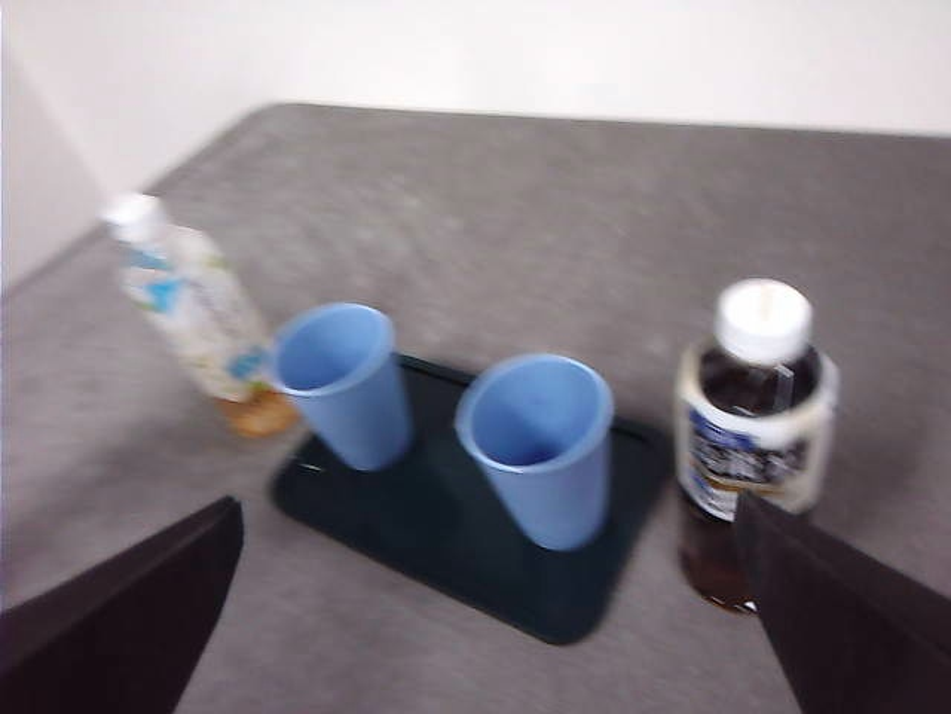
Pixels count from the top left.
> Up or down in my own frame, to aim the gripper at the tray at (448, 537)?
It's down in the gripper's frame.
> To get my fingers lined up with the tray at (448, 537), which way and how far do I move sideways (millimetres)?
Just about 26 mm left.
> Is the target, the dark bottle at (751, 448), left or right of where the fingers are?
Right, that's it.
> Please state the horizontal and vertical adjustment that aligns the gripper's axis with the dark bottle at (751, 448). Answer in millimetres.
Move 104 mm right and 59 mm down.
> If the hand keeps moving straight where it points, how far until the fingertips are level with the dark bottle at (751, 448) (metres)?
0.131 m forward.
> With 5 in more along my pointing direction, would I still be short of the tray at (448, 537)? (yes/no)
yes
